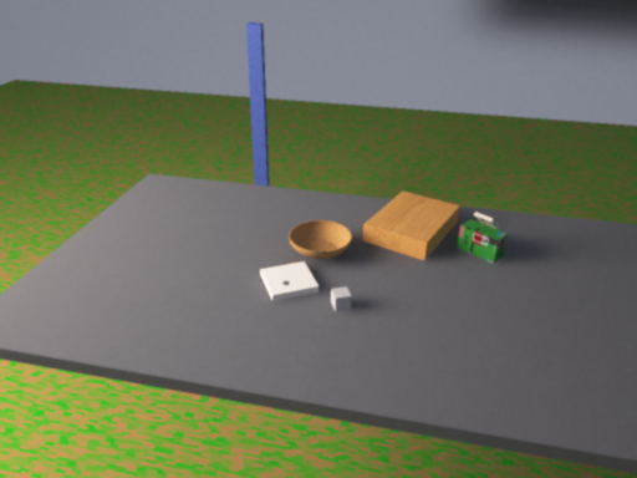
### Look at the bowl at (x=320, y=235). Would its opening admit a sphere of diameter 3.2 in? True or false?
True.

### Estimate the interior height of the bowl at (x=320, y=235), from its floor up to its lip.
1.4 in.

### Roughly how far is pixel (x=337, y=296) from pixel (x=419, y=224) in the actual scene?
12.9 in.

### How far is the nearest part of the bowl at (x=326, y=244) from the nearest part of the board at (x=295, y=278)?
0.6 in.

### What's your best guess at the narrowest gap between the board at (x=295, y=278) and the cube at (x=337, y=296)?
1.6 in.

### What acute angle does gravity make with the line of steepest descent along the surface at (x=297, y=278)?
90°.

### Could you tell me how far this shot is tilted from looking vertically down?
59°.

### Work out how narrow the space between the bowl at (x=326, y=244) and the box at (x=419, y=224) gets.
1.6 in.

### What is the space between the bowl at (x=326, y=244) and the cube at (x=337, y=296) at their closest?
4.6 in.

